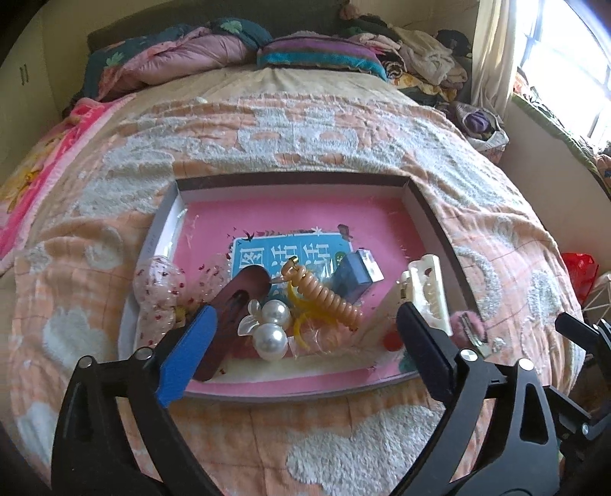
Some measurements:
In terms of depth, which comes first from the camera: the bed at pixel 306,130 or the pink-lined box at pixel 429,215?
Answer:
pink-lined box
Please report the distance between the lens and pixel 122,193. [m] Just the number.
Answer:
0.278
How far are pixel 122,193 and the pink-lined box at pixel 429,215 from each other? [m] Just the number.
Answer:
0.433
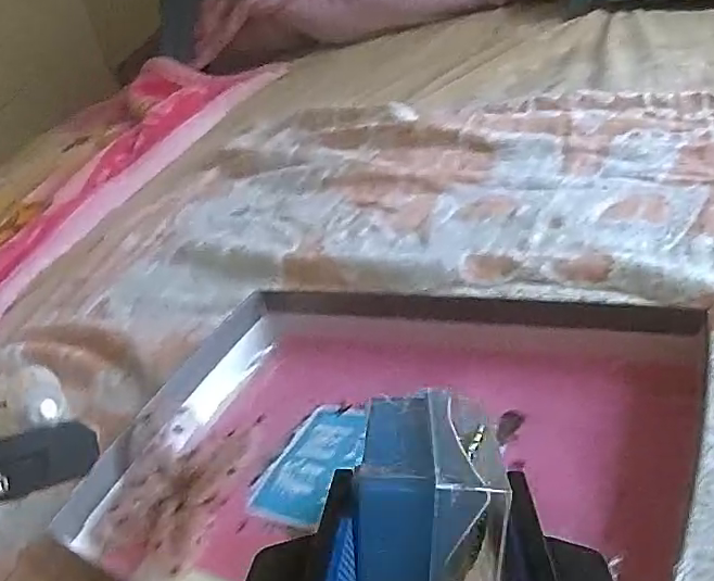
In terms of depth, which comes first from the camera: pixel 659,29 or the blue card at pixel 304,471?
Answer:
blue card at pixel 304,471
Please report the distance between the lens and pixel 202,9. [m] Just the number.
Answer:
1.334
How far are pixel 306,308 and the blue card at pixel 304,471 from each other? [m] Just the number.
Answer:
0.134
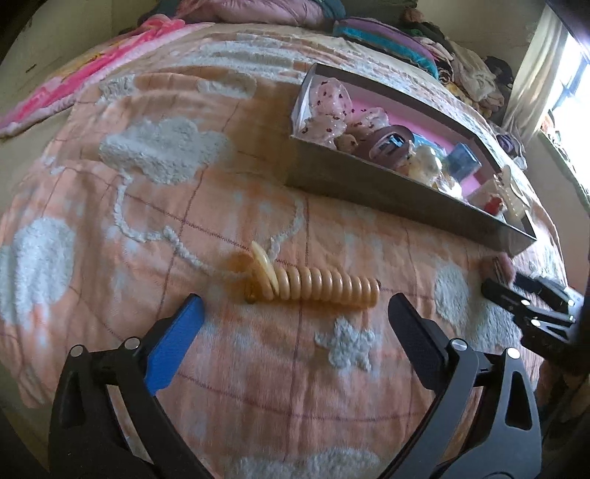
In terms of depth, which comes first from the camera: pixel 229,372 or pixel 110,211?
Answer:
pixel 229,372
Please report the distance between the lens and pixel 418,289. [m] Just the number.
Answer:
0.135
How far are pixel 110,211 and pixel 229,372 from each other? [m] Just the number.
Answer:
0.125
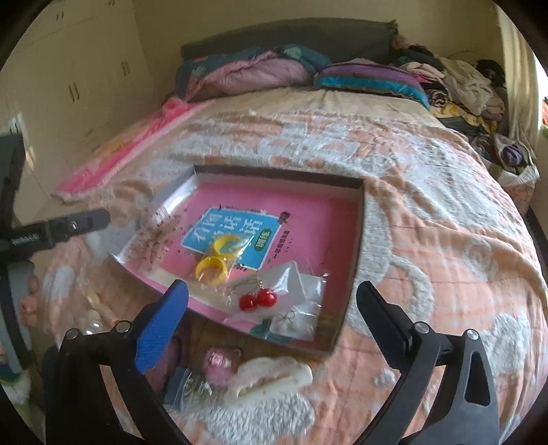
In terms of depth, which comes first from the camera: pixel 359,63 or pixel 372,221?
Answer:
pixel 372,221
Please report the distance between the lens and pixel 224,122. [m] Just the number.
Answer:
0.624
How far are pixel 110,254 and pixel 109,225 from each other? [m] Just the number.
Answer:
0.163
